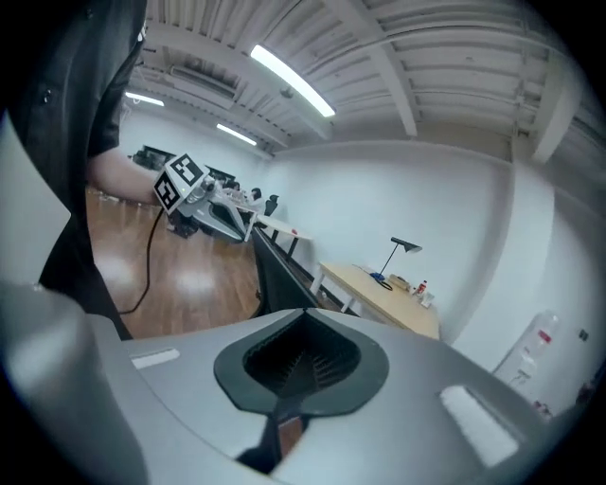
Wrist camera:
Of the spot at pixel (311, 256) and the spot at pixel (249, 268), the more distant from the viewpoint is the spot at pixel (311, 256).
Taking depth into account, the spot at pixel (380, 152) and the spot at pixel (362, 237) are 139 cm apart.
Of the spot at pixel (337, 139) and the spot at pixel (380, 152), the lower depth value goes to the spot at pixel (380, 152).
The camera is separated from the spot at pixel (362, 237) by 201 cm.
